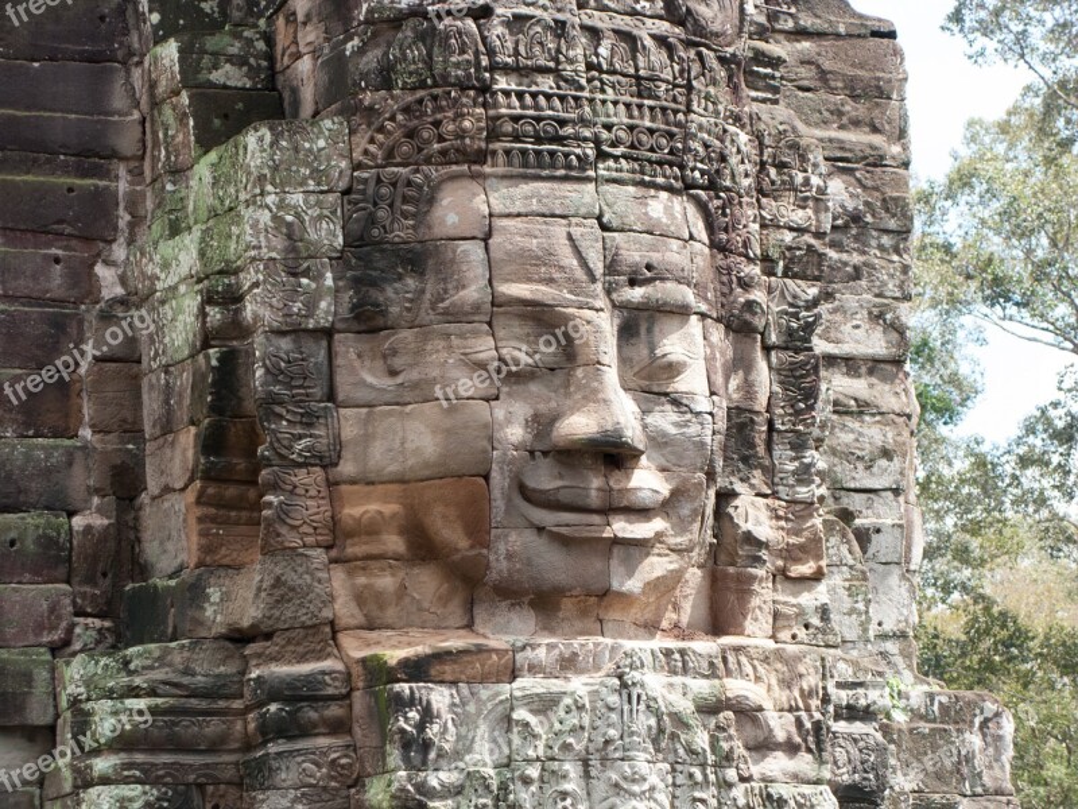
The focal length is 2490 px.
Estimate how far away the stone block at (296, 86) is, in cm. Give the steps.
Endpoints: (304, 55), (304, 118)
True size ≈ 32.4 cm
Apparent size = 118 − 55 = 63 px
Distance from the camera = focal length × true size / apparent size = 2490 × 32.4 / 63 = 1280.6 cm
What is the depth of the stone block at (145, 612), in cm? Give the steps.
Endpoints: (149, 581), (149, 643)
True size ≈ 31.6 cm
Apparent size = 643 − 581 = 62 px
Distance from the camera = focal length × true size / apparent size = 2490 × 31.6 / 62 = 1269.1 cm
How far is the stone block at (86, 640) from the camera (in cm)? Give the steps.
Endpoints: (56, 652), (116, 640)
True size ≈ 31.5 cm
Apparent size = √((116 − 56)² + (652 − 640)²) = 61 px
Distance from the camera = focal length × true size / apparent size = 2490 × 31.5 / 61 = 1285.8 cm
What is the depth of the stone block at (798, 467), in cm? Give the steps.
Endpoints: (794, 432), (797, 502)
True size ≈ 36.3 cm
Apparent size = √((797 − 794)² + (502 − 432)²) = 70 px
Distance from the camera = focal length × true size / apparent size = 2490 × 36.3 / 70 = 1291.2 cm
